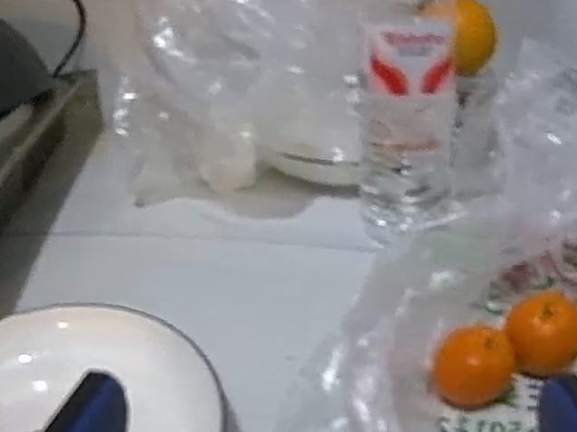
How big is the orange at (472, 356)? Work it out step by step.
Actual size ≈ 3.9 cm
Edges: (472, 325), (472, 408)
Apparent size = 408 − 325 = 83 px
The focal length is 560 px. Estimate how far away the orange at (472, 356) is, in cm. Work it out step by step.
Distance = focal length × actual size / apparent size = 560 × 3.9 / 83 = 26.3 cm
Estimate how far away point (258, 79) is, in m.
0.35
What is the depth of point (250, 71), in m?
0.35
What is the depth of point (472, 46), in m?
0.56
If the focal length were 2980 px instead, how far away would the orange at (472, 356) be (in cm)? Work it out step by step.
Distance = focal length × actual size / apparent size = 2980 × 3.9 / 83 = 140.0 cm
